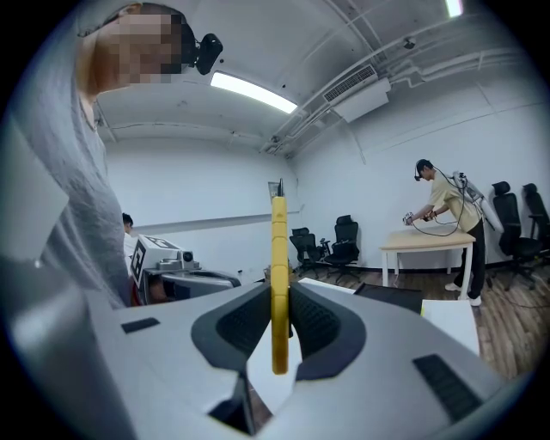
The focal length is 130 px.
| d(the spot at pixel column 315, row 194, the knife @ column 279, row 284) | 9.4 feet |
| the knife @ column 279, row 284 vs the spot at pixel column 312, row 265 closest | the knife @ column 279, row 284 |
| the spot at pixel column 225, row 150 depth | 7.7 feet |
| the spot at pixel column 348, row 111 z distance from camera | 5.1 feet |
